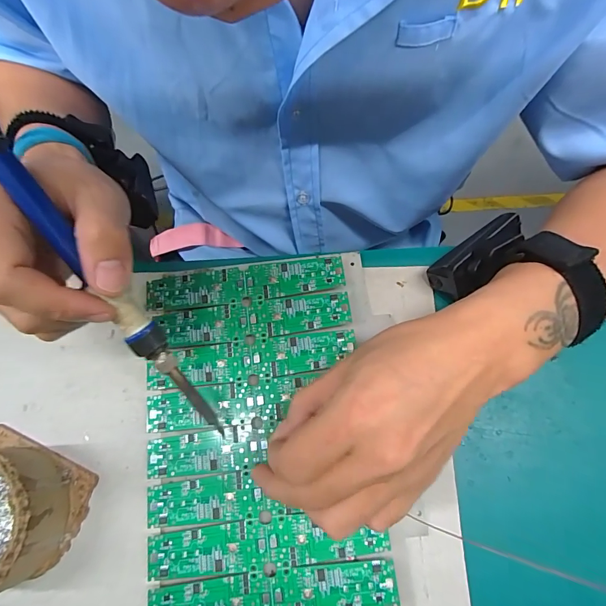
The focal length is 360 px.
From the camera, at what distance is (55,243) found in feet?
0.586

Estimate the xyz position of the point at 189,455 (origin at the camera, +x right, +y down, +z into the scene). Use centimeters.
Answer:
(-7.6, 10.2, 23.5)

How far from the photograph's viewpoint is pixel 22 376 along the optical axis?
266mm

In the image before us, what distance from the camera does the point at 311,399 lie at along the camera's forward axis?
0.679ft

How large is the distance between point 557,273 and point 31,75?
43.5 centimetres

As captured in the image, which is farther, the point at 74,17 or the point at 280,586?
the point at 74,17

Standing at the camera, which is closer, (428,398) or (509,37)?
(428,398)

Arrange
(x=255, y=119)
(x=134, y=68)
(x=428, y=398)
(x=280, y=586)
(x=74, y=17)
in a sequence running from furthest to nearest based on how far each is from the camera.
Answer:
(x=255, y=119) > (x=134, y=68) > (x=74, y=17) > (x=280, y=586) > (x=428, y=398)

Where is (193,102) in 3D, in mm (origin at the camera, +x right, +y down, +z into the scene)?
(-84, -154, 288)

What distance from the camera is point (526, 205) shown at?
43.14 inches

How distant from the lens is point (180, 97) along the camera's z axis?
28.5 cm

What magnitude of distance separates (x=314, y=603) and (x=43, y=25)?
38.9 centimetres

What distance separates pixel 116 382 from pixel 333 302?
170 mm

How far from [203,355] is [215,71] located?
197mm

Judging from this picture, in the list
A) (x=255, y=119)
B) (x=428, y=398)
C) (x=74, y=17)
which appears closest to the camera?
(x=428, y=398)

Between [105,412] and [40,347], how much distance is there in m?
0.074

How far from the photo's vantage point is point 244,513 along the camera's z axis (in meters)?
0.223

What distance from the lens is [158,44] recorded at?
246 millimetres

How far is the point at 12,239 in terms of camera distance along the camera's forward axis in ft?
0.532

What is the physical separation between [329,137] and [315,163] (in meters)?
0.027

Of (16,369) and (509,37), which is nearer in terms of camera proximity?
(509,37)

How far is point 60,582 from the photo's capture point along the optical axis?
221 millimetres

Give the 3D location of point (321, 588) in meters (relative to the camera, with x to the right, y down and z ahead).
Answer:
(0.011, 0.172, 0.207)
